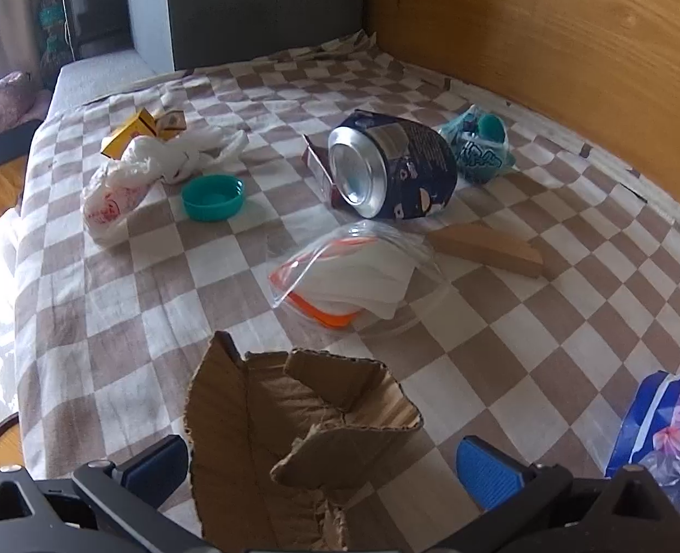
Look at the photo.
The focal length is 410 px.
Who's farther from the camera here, the surface at (88, 34) or the surface at (369, 27)? -> surface at (88, 34)
Figure out whether the surface at (56, 493) or the surface at (406, 308) is nearer the camera. -> surface at (56, 493)
How far apart, point to point, are the surface at (430, 421) and the surface at (114, 47) in cm? -> 138.8
Does the camera see the surface at (430, 421) at a greater distance than the surface at (114, 47)? True or false? -> False
Tell me how far into the scene the surface at (245, 252) sits, measured from the camera. Measure in cm. -> 27.4
Determine the distance from the surface at (56, 493) to the surface at (369, 27). Measure in cm. -> 81.4
